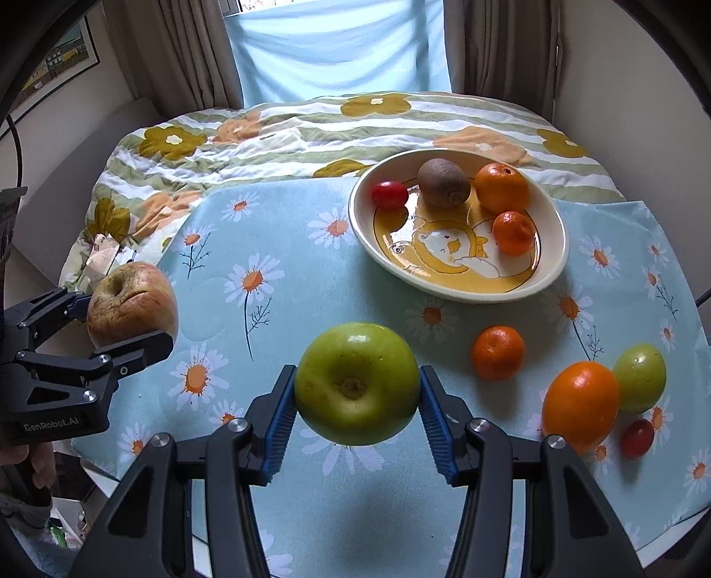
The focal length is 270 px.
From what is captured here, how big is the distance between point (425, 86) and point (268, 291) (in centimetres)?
148.8

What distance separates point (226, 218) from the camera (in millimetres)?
298

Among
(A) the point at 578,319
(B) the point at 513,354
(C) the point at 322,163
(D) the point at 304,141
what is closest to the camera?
(B) the point at 513,354

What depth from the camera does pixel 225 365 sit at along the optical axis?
7.81 inches

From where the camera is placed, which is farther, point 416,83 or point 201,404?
point 416,83

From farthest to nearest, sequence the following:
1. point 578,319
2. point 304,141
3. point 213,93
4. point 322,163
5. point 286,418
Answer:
point 213,93
point 304,141
point 322,163
point 578,319
point 286,418

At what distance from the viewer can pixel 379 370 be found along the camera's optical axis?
9.3 cm

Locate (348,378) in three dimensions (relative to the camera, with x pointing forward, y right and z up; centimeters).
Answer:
(9.4, -0.3, -2.6)

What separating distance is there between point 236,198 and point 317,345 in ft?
0.991

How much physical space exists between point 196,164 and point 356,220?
0.941 metres

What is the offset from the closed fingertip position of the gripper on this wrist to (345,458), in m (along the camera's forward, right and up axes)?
(0.026, -0.008, -0.062)

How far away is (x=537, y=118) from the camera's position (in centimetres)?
76.4

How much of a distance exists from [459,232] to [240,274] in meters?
0.208

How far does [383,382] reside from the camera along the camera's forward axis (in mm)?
92

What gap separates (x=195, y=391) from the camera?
189 mm

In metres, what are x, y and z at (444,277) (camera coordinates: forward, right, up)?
(0.206, 0.069, 0.021)

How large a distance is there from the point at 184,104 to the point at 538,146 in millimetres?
1642

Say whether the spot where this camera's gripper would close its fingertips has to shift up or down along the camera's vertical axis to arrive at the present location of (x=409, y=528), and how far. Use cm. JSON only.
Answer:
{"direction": "down", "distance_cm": 10.2}

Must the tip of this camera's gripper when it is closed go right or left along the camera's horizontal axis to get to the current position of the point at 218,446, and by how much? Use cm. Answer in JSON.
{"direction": "left", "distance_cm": 4.0}

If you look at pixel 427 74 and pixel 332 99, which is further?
pixel 427 74

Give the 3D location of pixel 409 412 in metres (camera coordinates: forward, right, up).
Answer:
(0.096, 0.020, -0.041)

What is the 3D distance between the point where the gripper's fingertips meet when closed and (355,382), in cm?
3.6

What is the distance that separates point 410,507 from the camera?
13.2cm

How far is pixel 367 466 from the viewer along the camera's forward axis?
0.150m

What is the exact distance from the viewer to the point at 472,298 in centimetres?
16.0

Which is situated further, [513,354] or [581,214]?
[581,214]

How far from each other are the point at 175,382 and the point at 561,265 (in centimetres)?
33.2
